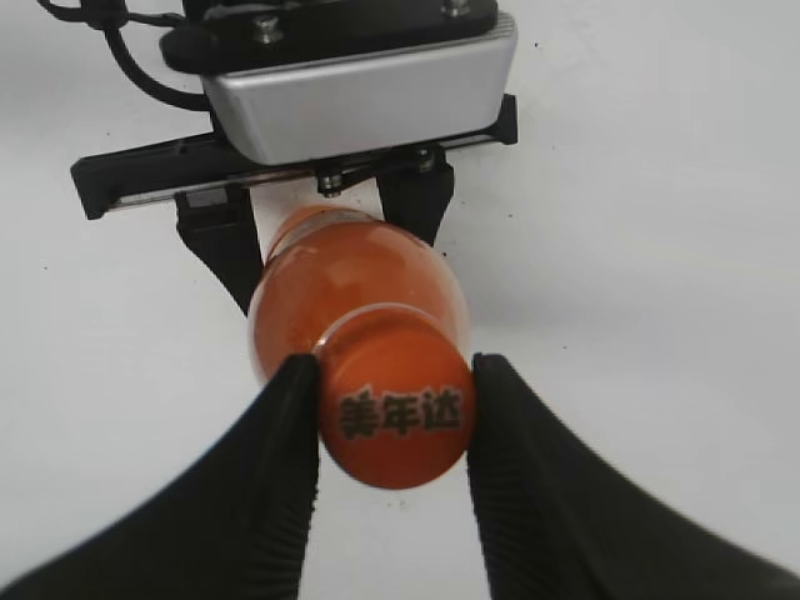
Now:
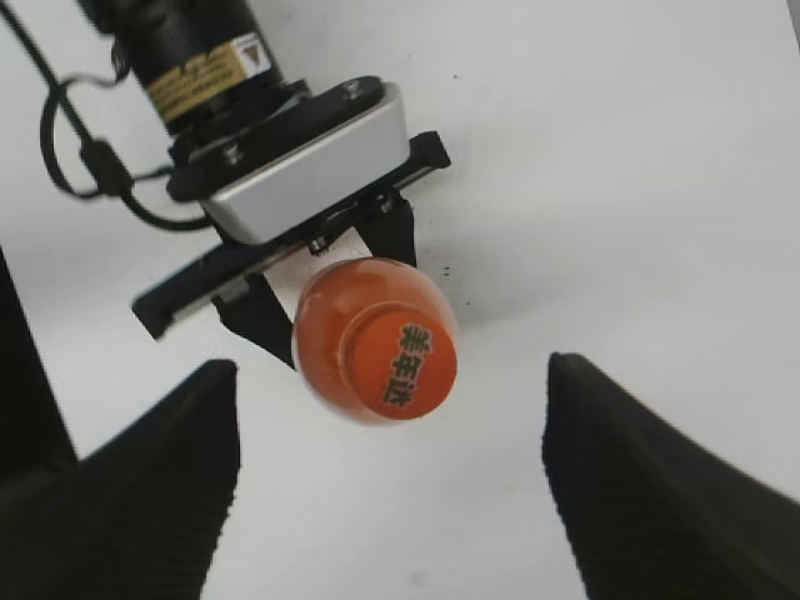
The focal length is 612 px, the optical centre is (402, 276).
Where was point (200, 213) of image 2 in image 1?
[197, 89]
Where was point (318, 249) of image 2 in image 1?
[328, 188]
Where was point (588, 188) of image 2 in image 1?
[628, 218]
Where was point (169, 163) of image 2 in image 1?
[178, 12]
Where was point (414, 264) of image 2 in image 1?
[432, 245]
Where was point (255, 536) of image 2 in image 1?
[139, 462]
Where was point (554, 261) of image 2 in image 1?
[563, 283]
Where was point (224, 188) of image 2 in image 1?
[240, 72]
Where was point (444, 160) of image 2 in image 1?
[512, 136]
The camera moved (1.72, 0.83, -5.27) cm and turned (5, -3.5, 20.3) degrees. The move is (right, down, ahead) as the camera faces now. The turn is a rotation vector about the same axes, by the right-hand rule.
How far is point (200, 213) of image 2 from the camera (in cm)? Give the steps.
Same point in image 1: (197, 89)
Lens distortion: small
With the camera's turn undone = (197, 89) rotated by (-5, 3.5, -20.3) degrees = (200, 221)
Shift in y = 221 - 213 = 8 px, too small to triangulate
Depth by eye ≈ 37.4 cm
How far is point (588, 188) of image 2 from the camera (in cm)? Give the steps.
Same point in image 1: (628, 218)
Lens distortion: small
With the camera's turn undone = (628, 218) rotated by (-5, 3.5, -20.3) degrees = (643, 187)
Shift in x = 643 - 588 = 55 px
Pixels from centre = 643 - 402 = 241 px
Depth = (focal length · move right - pixels from centre · move ahead) / shift = (612 · 1.72 - 241 · (-5.27)) / 55 = (1052.64 - (-1270.07)) / 55 = 2322.71 / 55 = 42.2 cm
